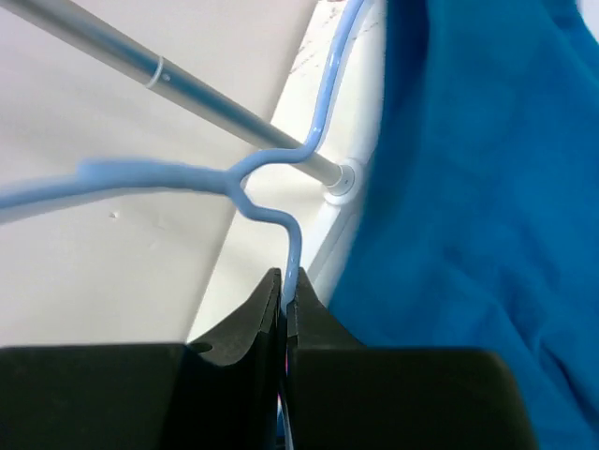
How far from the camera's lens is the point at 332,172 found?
1.261 feet

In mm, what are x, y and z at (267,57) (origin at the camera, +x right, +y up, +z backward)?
(-53, 263, -570)

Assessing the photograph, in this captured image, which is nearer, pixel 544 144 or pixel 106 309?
pixel 544 144

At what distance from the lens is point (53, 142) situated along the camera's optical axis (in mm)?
415

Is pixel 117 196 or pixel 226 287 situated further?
pixel 226 287

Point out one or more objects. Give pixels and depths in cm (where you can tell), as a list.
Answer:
- thin pale blue hanger [233,179]
- t-shirt [488,187]: 30.1 cm

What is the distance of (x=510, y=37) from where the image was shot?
31.8 cm

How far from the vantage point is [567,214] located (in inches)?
10.42

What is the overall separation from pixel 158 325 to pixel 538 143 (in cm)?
53.1

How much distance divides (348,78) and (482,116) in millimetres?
222

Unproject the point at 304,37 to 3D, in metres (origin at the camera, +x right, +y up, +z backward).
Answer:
(0.005, 0.304, -0.587)

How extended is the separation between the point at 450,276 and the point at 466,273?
12 mm

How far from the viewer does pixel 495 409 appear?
3.0 centimetres

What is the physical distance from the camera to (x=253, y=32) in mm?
544

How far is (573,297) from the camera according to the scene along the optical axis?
0.25 meters

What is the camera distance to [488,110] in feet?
1.03

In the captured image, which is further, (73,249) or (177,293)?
(177,293)

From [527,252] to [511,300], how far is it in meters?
0.04
